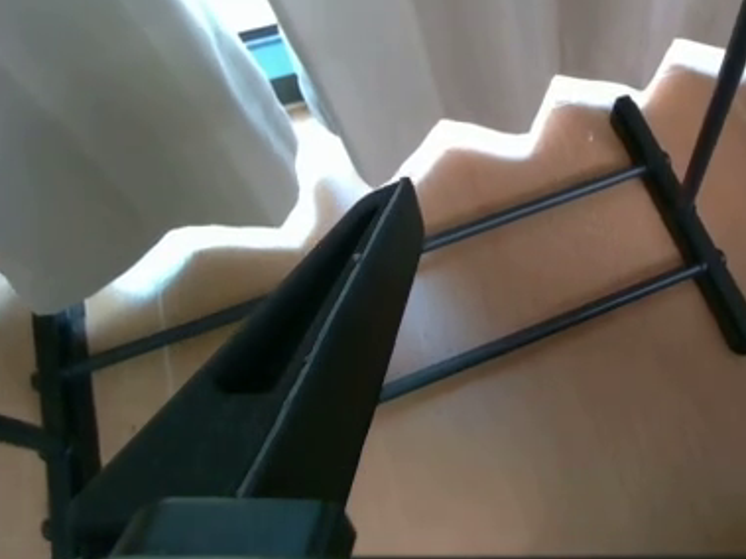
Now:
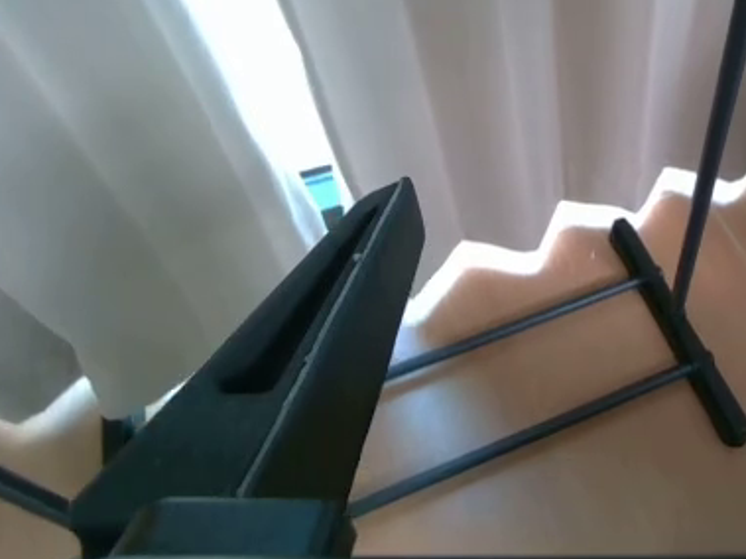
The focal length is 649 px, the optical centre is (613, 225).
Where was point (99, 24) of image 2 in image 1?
out of view
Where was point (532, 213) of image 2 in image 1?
[523, 96]
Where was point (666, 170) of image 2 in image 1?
[677, 42]
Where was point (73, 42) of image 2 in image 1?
out of view
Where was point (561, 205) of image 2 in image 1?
[556, 81]
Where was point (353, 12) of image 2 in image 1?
out of view
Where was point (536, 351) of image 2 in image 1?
[526, 245]
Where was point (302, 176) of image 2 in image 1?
[243, 38]
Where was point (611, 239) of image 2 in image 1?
[612, 120]
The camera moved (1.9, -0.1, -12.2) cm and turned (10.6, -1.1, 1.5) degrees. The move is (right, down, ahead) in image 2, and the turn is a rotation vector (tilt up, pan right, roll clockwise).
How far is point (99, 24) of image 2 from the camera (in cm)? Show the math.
Match in image 1: out of view, so can't triangulate
Depth ≈ 54.2 cm
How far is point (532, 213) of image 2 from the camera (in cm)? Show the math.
Match in image 1: (523, 96)
Lens distortion: small
With the camera's turn undone = (523, 96) rotated by (-10.6, 1.1, -1.5) degrees = (536, 220)
Disparity in y = 220 - 213 = 7 px, too small to triangulate
Depth ≈ 98.2 cm
